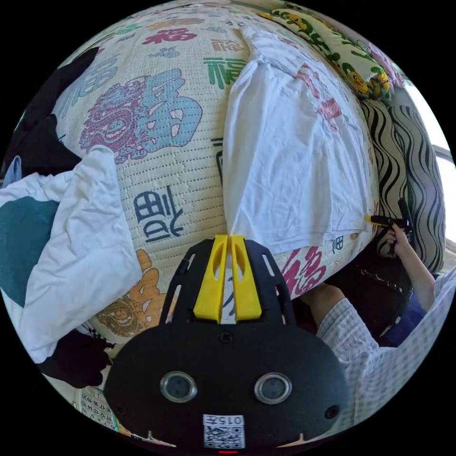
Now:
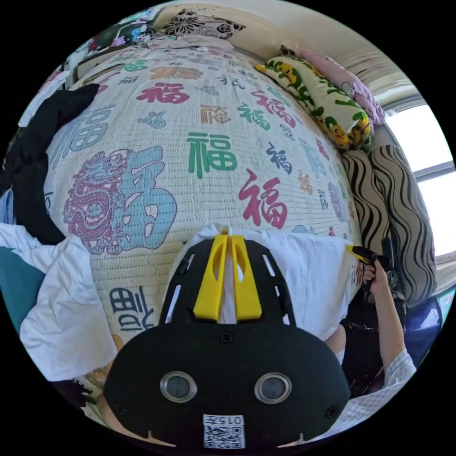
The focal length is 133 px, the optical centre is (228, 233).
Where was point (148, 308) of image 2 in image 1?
[176, 209]
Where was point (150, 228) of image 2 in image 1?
[177, 128]
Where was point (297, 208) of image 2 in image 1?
[318, 128]
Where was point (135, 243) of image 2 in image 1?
[161, 144]
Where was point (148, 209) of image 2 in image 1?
[174, 113]
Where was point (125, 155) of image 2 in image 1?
[142, 80]
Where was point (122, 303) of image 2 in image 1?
[148, 209]
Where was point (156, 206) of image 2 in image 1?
[182, 110]
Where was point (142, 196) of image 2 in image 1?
[165, 104]
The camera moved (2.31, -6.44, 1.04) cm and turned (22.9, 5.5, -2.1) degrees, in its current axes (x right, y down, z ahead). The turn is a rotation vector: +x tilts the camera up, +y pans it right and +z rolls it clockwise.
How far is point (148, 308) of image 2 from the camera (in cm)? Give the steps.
In image 1: (176, 209)
Lens distortion: too large to triangulate
Depth by eye ≈ 13.1 cm
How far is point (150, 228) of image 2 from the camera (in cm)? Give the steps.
In image 1: (177, 128)
Lens distortion: too large to triangulate
Depth by eye ≈ 14.6 cm
